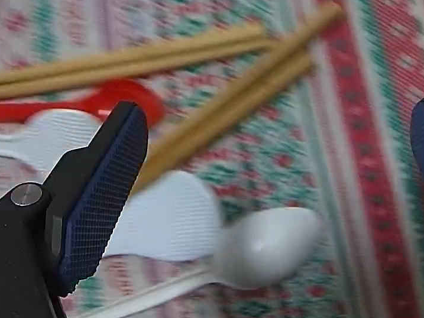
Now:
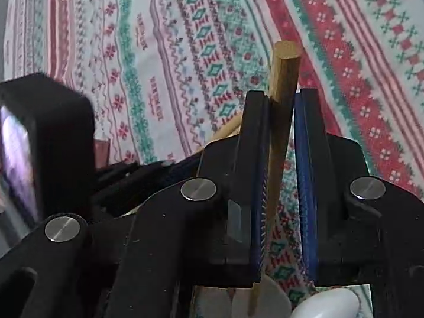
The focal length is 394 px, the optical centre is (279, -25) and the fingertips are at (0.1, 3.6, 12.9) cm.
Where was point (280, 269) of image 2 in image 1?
[210, 168]
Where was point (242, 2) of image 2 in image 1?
out of view
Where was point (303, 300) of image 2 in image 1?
[242, 216]
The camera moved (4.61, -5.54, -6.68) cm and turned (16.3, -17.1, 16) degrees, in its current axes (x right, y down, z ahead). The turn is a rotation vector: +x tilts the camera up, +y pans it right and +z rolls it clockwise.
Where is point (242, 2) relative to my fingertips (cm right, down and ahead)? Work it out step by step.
Same point in image 1: out of view, so can't triangulate
Depth by eye ≈ 29.3 cm
Right of the camera = (x - centre x) × depth / focal length = (242 - 279) × 29.3 / 394 = -2.8 cm
Down from the camera = (y - centre y) × depth / focal length = (2 - (-25)) × 29.3 / 394 = 2.0 cm
Offset = (right, down, depth) - fingertips = (-2.8, 2.0, 29.3) - (0.1, 3.6, 12.9) = (-2.9, -1.6, 16.4) cm
If I closed now, would that point be between the fingertips? no
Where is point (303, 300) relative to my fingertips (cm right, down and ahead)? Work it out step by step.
Same point in image 1: (242, 216)
Lens distortion: large, but it has little effect on this depth
Corrected for the turn = (242, 216) rotated by (-16.3, 17.1, -16) degrees = (478, 410)
Parallax in x = 478 - 303 = 175 px
Pixels from centre = 478 - 279 = 199 px
Depth = (focal length × move right - pixels from centre × move ahead) / parallax = (394 × 4.61 - 199 × (-6.68)) / 175 = (1816.34 - (-1329.32)) / 175 = 3145.66 / 175 = 18.0 cm
Right of the camera ≈ 1.5 cm
Down from the camera ≈ 19.9 cm
Offset = (right, down, depth) - fingertips = (1.5, 19.9, 18.0) - (0.1, 3.6, 12.9) = (1.4, 16.3, 5.1) cm
If I closed now, would that point be between the fingertips? no
